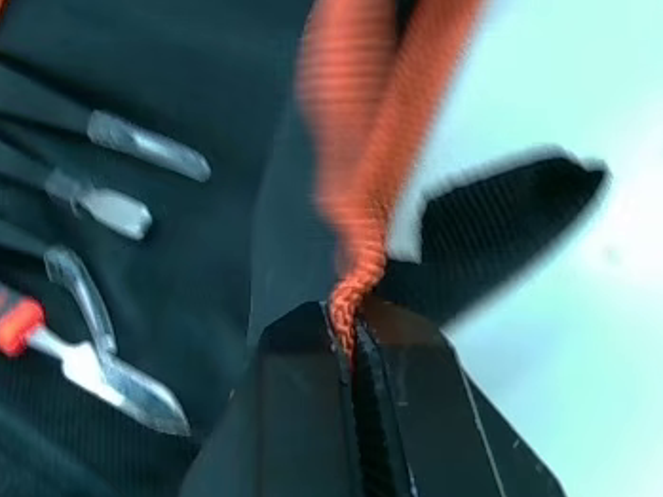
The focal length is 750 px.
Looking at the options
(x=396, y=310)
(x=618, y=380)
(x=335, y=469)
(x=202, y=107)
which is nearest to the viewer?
(x=335, y=469)

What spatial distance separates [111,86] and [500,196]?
0.082 m

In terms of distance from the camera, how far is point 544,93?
125 millimetres

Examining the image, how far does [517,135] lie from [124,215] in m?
0.073

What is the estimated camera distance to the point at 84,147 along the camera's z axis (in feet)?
0.488

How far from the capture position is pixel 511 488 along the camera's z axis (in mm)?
64

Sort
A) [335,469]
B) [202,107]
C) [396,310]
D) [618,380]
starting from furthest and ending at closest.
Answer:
[202,107], [618,380], [396,310], [335,469]

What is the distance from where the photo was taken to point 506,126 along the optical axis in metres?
0.124

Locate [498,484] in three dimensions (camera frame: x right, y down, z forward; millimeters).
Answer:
(14, 20, 64)

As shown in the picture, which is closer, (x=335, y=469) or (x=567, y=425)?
(x=335, y=469)

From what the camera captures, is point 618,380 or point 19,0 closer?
point 618,380

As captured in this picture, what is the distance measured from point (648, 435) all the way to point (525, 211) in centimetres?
3.8

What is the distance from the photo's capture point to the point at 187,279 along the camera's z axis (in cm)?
13.6

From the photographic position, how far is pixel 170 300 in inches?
5.36

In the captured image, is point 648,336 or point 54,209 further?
point 54,209

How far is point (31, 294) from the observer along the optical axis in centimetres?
14.2

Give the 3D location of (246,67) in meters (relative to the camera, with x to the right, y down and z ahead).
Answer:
(-0.016, -0.034, 0.138)

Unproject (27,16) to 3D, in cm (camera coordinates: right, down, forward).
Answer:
(-6.4, -4.9, 15.3)

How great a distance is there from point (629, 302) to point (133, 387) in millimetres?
84

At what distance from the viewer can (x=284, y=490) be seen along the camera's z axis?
2.42 inches

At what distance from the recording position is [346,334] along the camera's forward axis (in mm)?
83

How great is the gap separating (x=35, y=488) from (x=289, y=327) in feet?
0.219
